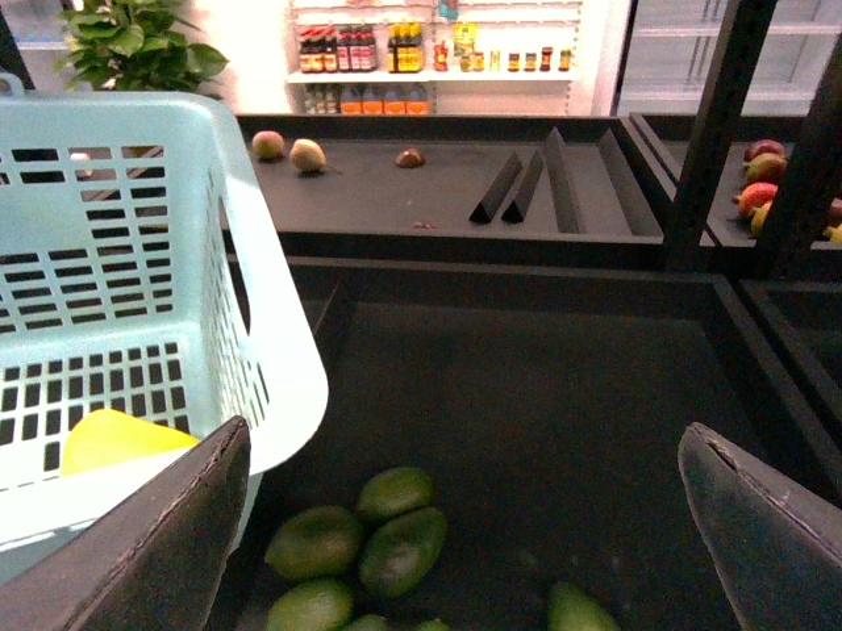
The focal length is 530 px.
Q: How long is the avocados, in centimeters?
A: 9.4
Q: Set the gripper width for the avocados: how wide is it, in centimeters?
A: 5.5
